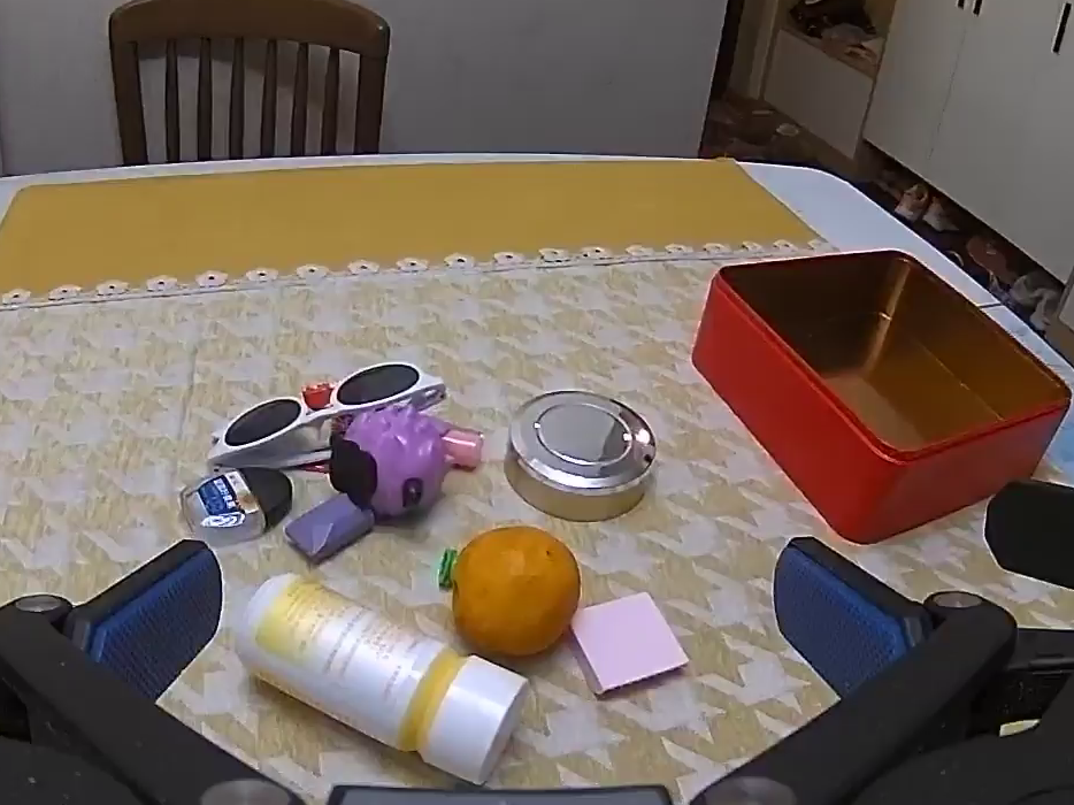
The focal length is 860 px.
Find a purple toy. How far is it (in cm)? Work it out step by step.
Position in the image: (390, 460)
Edges: (330, 462), (449, 462)
Size in the image = 449 - 330 = 119 px
Real size ≈ 5.5 cm
Depth = focal length × real size / size in the image = 860 × 5.5 / 119 = 39.7 cm
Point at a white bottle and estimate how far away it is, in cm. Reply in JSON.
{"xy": [396, 683], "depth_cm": 27.9}
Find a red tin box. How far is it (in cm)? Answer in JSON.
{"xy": [868, 377], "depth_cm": 54.9}
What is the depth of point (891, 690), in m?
0.07
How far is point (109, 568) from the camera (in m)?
0.35
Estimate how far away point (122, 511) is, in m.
0.38
